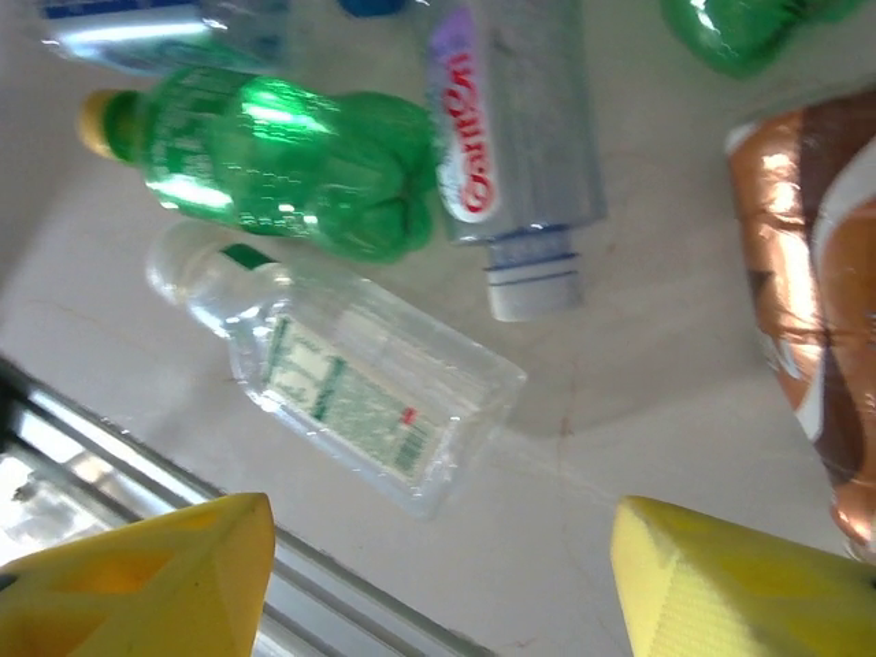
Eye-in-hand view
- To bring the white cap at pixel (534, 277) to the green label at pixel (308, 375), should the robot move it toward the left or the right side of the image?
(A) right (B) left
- B
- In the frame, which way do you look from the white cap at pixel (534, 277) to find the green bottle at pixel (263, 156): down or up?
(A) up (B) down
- A
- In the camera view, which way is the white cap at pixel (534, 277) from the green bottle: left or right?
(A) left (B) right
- B
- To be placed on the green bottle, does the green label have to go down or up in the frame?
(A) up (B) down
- A
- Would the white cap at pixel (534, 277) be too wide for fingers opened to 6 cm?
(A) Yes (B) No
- B
